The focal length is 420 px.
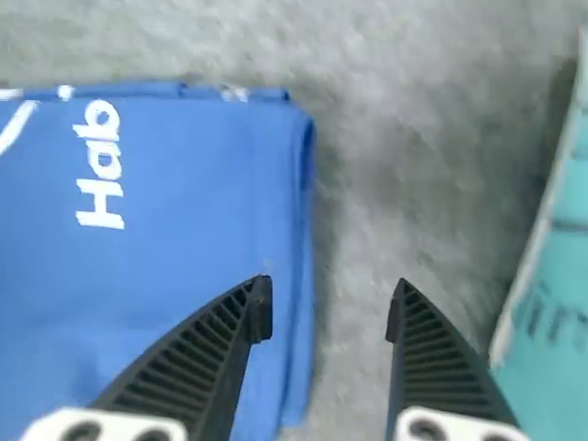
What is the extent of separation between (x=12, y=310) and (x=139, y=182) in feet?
0.299

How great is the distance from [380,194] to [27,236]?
0.161 meters

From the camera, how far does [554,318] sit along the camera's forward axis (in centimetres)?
13.3

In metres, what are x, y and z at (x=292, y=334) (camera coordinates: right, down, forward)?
(-0.001, 0.050, 0.182)

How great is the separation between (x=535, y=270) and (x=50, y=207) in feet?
0.640

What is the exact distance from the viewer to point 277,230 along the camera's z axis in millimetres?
174

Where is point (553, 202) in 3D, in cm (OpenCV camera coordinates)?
(8.7, -0.6, 14.0)

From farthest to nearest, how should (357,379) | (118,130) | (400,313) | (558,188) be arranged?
(357,379)
(118,130)
(558,188)
(400,313)

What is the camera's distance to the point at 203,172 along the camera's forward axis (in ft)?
0.570

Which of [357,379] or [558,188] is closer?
[558,188]

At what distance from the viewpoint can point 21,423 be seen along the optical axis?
0.203 meters

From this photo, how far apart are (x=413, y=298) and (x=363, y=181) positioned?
83mm

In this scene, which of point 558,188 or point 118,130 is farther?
point 118,130

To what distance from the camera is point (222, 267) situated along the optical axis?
0.596 ft

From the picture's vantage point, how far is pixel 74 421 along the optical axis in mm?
72

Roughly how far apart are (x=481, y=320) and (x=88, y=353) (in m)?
0.182

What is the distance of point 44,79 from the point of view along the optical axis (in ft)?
0.660

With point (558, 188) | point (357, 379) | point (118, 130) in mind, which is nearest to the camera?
point (558, 188)

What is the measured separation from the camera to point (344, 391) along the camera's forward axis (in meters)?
0.197

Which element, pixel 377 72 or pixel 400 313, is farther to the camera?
pixel 377 72

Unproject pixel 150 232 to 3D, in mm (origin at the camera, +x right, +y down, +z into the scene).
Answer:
(-62, 5, 184)

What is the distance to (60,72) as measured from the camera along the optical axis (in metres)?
0.201
